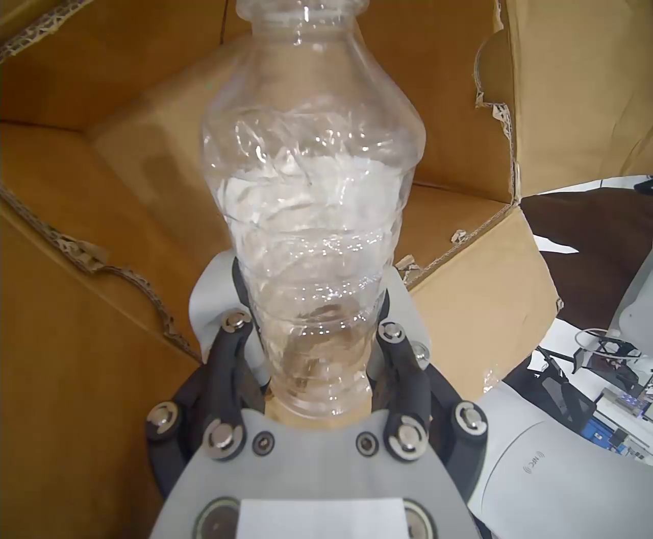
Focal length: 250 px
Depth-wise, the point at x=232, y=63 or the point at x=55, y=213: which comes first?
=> The point at x=55, y=213.
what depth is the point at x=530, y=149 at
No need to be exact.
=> 20 cm.
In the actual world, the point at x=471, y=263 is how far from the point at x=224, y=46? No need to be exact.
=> 30 cm.
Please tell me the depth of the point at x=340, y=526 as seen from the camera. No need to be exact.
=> 5 cm.
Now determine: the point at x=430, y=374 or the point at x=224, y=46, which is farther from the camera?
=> The point at x=224, y=46.
